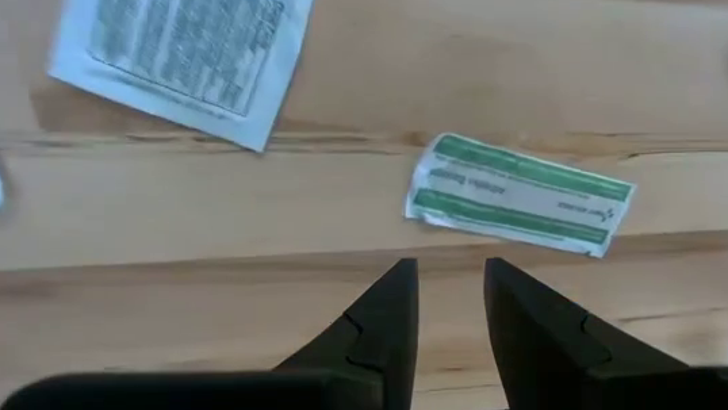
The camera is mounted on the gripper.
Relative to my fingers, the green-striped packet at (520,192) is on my right.
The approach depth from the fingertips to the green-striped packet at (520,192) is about 5.5 centimetres.
